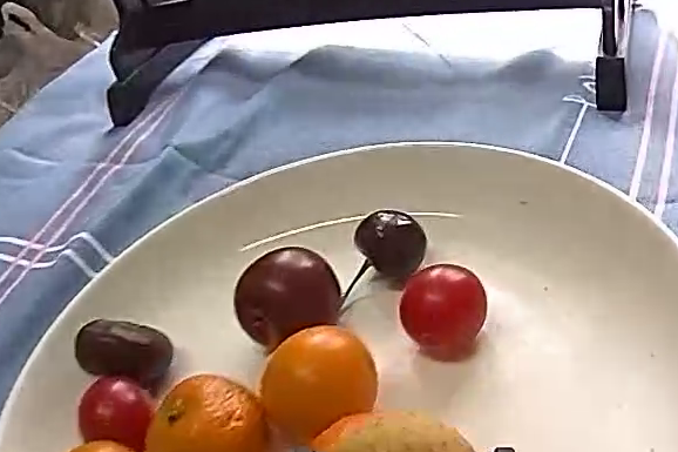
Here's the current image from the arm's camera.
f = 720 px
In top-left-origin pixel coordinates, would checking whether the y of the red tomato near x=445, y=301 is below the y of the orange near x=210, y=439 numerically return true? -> yes
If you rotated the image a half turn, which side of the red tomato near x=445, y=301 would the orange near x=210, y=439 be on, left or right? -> right
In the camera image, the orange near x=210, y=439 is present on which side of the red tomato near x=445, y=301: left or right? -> left
